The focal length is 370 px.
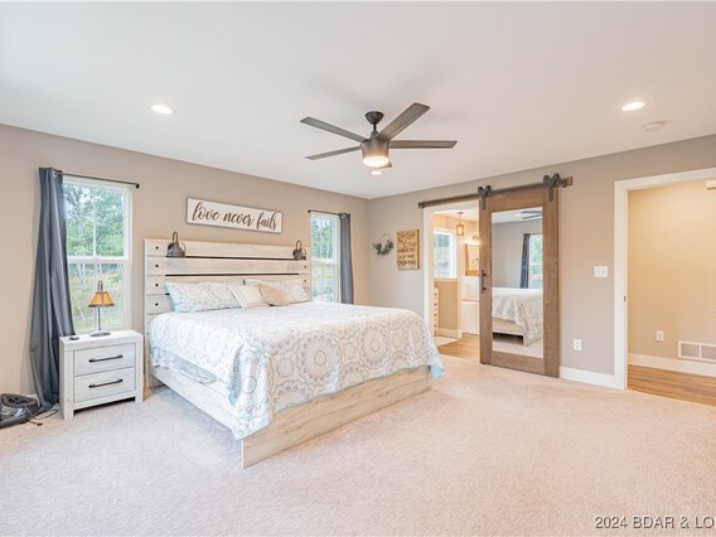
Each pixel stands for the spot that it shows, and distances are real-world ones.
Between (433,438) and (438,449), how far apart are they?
17 cm

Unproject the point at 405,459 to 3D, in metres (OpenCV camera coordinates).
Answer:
(0.31, 1.24, 2.39)

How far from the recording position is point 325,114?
2870mm

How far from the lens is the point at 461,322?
6.53 m

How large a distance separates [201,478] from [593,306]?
13.0 ft

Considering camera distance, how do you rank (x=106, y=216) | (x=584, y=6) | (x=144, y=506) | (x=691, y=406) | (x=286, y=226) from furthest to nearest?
(x=286, y=226), (x=106, y=216), (x=691, y=406), (x=144, y=506), (x=584, y=6)

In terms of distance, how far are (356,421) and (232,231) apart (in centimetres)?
285

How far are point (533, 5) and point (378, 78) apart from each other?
3.10 ft

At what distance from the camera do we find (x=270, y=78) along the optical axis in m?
2.35

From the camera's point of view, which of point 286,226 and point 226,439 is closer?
point 226,439

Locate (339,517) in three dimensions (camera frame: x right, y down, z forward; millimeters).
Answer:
(-90, 1251, 1861)

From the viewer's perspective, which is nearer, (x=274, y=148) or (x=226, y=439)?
(x=226, y=439)

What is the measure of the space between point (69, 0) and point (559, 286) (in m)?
4.57

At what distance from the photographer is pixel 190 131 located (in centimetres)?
329

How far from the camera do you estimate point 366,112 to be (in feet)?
9.28

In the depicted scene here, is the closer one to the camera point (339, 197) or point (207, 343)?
point (207, 343)

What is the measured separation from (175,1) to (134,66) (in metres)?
0.76

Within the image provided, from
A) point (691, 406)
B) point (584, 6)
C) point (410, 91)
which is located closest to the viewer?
point (584, 6)

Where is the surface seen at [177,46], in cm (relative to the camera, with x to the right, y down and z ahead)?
(-97, -119, 202)

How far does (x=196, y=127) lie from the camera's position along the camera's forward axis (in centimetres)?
320

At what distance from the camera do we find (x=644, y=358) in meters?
4.52

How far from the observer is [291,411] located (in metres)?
2.56

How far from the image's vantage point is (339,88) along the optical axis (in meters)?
2.46
